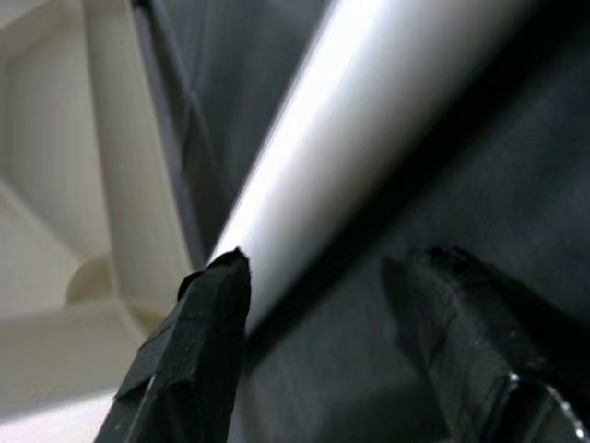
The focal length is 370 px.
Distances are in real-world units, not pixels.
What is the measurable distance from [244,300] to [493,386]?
0.191 feet

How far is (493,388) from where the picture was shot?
0.201 feet

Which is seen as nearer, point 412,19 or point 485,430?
point 485,430

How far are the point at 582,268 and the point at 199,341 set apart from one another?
76 millimetres

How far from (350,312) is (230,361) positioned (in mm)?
73

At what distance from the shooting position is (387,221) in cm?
12.1

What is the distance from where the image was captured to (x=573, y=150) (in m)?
0.079

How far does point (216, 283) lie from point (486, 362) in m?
0.054

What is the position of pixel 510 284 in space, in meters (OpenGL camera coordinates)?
(0.048, -0.015, -0.082)

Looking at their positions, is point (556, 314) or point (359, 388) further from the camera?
point (359, 388)

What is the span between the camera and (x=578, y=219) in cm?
7.5

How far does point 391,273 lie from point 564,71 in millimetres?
72

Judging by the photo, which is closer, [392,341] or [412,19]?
[412,19]

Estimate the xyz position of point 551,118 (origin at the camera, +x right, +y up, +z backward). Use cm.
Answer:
(5.7, 2.2, -8.2)

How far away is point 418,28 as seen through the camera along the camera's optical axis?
89 mm

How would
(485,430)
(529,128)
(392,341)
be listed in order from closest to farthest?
(485,430)
(529,128)
(392,341)

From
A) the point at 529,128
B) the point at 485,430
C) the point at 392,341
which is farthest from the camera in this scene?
the point at 392,341

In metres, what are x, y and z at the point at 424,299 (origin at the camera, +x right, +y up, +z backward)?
(0.031, -0.019, -0.089)

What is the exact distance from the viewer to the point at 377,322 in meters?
0.131

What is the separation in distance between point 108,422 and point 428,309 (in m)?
0.068

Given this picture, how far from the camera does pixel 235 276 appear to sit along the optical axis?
0.288 ft

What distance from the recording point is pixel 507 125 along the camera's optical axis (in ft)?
0.293

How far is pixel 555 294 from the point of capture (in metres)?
0.075
